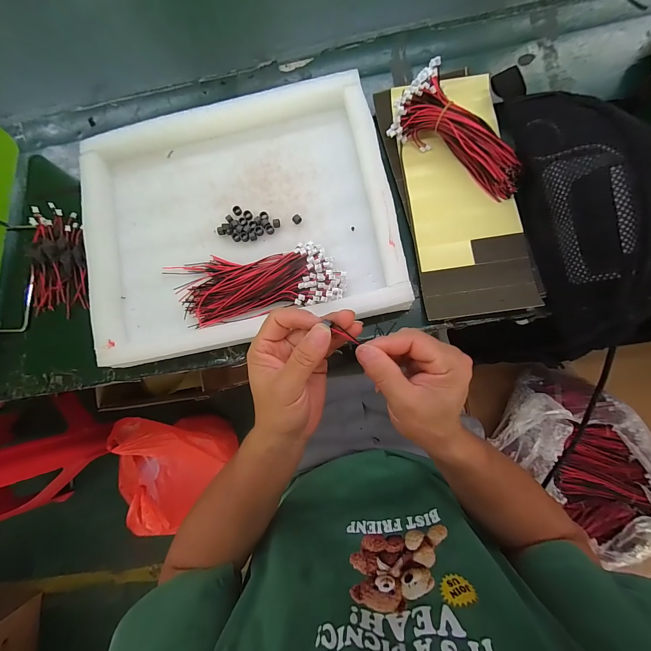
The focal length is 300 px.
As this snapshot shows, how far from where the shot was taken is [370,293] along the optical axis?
1.084 ft

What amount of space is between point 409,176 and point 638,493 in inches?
25.29

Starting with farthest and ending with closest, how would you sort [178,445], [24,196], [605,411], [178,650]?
1. [178,445]
2. [605,411]
3. [24,196]
4. [178,650]

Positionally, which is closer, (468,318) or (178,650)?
(178,650)

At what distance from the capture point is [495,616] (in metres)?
0.204

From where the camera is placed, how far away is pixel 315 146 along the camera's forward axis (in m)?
0.375

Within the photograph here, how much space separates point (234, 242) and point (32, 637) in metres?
1.420

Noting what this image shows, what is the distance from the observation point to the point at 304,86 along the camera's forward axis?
362mm

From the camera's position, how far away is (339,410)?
1.494 ft

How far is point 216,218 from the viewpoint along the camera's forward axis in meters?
0.372

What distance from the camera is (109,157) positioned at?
0.375 meters

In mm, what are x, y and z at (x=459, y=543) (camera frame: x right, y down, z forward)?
(119, 194, 268)

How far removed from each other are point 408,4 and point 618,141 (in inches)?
19.84

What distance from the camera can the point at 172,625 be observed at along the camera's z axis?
0.234 metres

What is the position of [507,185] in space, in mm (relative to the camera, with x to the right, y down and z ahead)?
(208, -160, 345)

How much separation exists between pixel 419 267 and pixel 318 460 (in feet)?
0.974

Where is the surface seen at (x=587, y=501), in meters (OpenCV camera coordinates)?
(0.467, 0.315, 0.537)

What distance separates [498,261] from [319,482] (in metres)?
0.347

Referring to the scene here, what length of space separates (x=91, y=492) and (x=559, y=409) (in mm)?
1650

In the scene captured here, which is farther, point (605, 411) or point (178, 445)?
point (178, 445)

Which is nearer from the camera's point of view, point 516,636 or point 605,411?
point 516,636

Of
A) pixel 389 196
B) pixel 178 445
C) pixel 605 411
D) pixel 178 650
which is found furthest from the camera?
pixel 178 445

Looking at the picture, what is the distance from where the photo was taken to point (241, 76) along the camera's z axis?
1.355 feet
